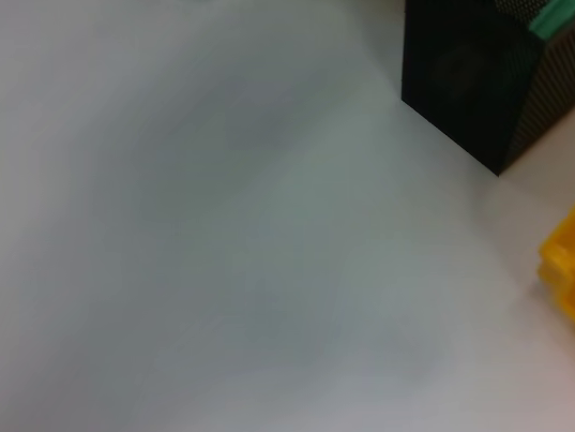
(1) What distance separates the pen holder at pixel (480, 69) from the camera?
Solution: The camera is 28.2 cm from the pen holder at pixel (480, 69).
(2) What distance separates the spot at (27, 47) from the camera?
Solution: The camera is 41.6 cm from the spot at (27, 47).
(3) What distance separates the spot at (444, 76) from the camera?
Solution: The camera is 30.8 cm from the spot at (444, 76).
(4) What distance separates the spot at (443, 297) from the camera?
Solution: The camera is 31.3 cm from the spot at (443, 297).
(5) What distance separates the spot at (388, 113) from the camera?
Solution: The camera is 36.0 cm from the spot at (388, 113).
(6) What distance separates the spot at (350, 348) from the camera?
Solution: The camera is 31.0 cm from the spot at (350, 348).
